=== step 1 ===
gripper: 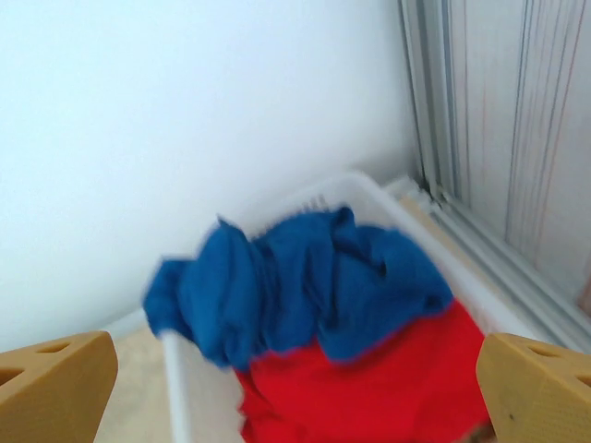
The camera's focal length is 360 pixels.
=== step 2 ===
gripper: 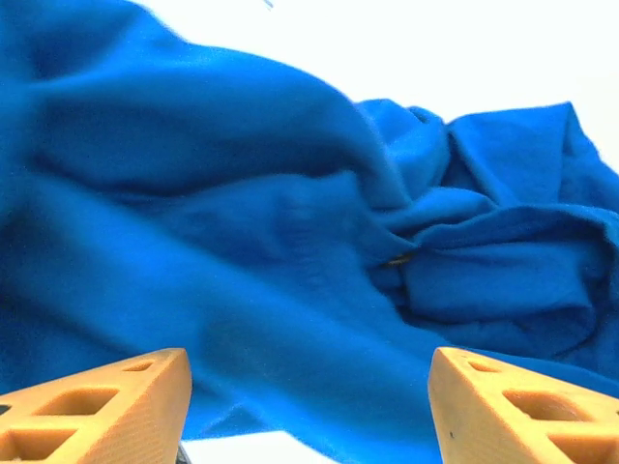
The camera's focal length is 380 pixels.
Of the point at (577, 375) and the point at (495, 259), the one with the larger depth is the point at (495, 259).
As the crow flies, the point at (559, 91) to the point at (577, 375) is 0.201 m.
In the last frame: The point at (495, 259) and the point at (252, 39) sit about 0.699 m from each other.
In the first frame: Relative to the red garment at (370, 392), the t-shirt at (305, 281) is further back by 0.046 m.
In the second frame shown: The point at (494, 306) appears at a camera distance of 0.189 m.
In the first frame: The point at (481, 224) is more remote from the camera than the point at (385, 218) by 0.109 m.
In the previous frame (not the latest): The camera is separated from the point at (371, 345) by 0.273 m.
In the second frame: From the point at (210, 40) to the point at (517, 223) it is 0.676 m.
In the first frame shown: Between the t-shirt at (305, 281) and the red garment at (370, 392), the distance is 0.098 m.
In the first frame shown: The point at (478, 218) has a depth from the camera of 0.492 m.
